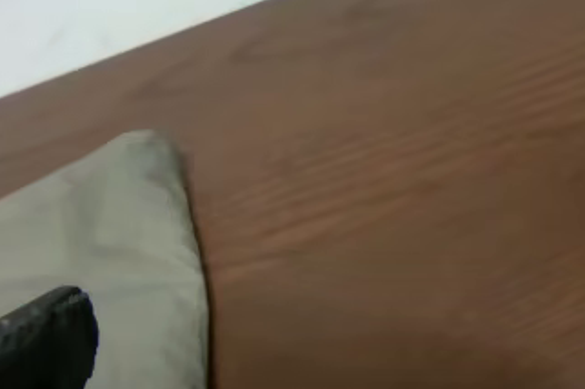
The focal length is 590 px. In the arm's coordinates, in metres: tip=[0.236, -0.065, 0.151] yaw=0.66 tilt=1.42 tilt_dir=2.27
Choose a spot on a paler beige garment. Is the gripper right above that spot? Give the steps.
Paler beige garment: pixel (91, 231)
Where the gripper would land: below the image
Gap right in the image ~ -0.193 m
Gap up in the image ~ 0.177 m
Image right, in the arm's axes = (cos(yaw), sin(yaw)) = (cos(0.66), sin(0.66)) = (0.790, 0.613)
Image up, in the arm's axes = (-sin(yaw), cos(yaw)) = (-0.613, 0.790)
Move = gap right * image right + gap up * image up = -0.193 * (0.790, 0.613) + 0.177 * (-0.613, 0.790) = (-0.261, 0.022) m
Goal = tip + move = (0.236, -0.065) + (-0.261, 0.022) = (-0.025, -0.043) m
Distance to move = sqrt((-0.261)**2 + 0.022**2) = 0.262 m
Lined up (within 0.02 m)? 0.262 >= 0.02, so no
